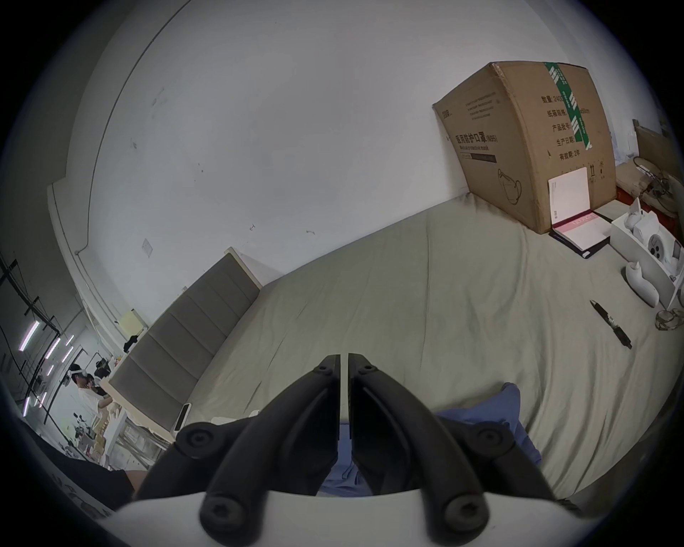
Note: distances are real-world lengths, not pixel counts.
What distance separates the spot at (305, 397) from the spot at (284, 330)? -> 28.3 in
What distance separates the spot at (169, 300) from the spot at (389, 297)? -> 105.0 in
What distance separates the spot at (451, 226) from the spot at (458, 430)? -> 31.8 in
